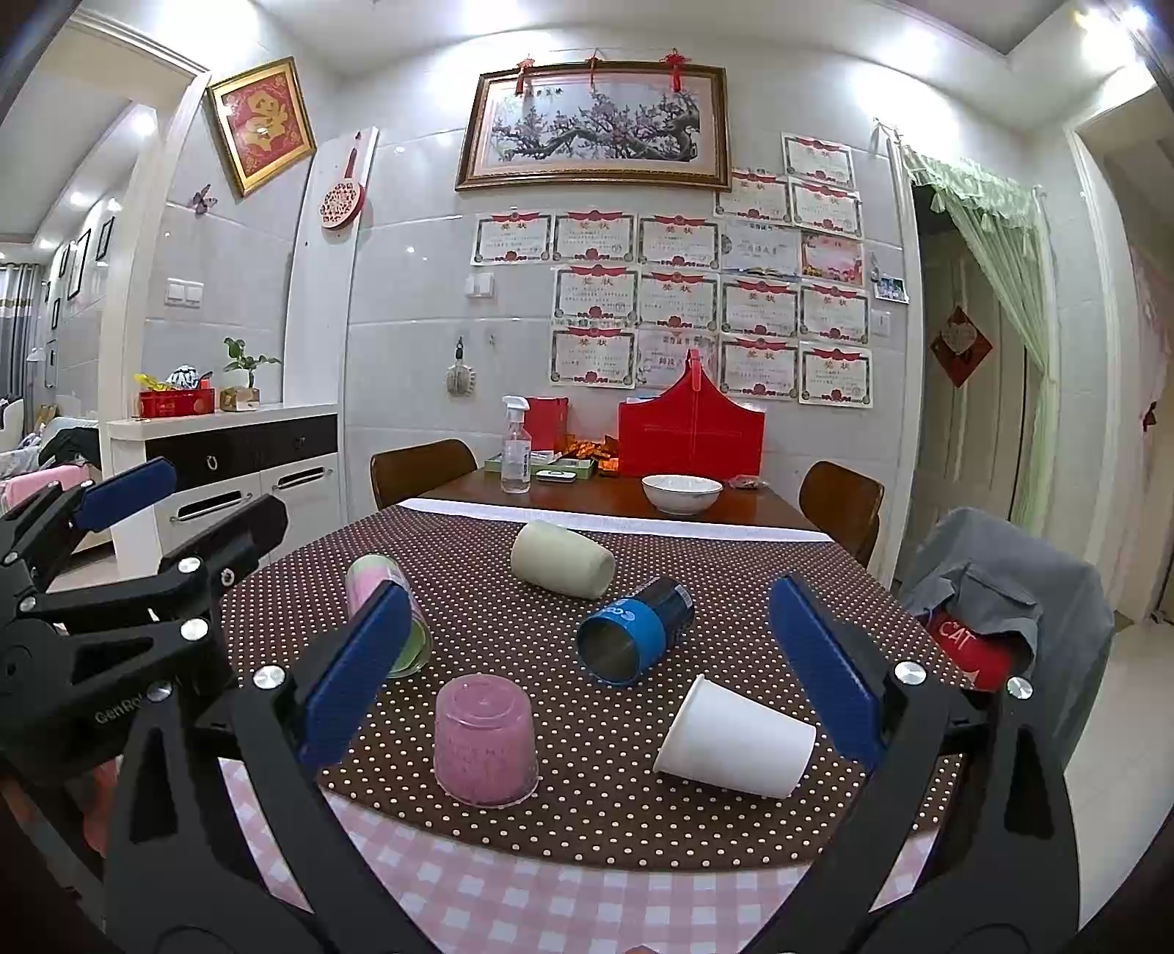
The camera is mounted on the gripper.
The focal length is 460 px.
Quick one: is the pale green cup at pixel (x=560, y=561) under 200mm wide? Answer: yes
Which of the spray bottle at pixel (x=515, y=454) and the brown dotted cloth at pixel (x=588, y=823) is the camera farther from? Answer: The spray bottle is more distant.
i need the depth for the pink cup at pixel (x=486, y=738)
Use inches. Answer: Close to 8.1in.
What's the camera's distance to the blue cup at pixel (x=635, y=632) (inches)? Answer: I'd say 13.4in.
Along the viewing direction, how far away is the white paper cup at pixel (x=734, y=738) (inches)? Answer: Roughly 8.6in.
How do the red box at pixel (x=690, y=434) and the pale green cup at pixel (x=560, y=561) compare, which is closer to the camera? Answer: The pale green cup is closer to the camera.
